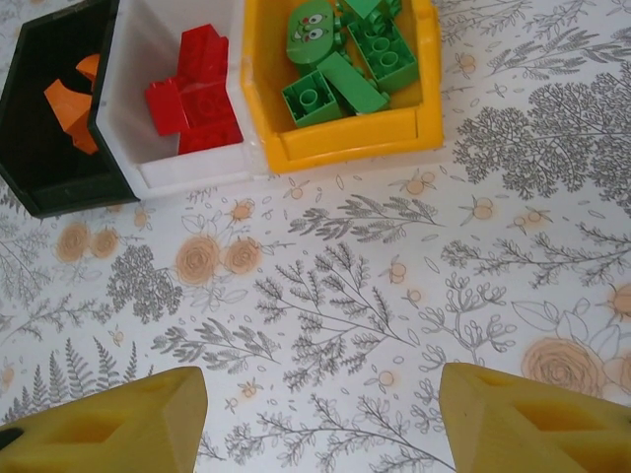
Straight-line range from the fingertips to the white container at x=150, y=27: 357 millimeters.
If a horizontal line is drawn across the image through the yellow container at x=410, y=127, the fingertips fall below it.
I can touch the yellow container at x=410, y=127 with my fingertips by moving 58 millimeters to the right, 31 millimeters up and 179 millimeters forward.
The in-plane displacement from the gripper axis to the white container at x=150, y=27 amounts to 146 millimeters to the left and 97 millimeters up.
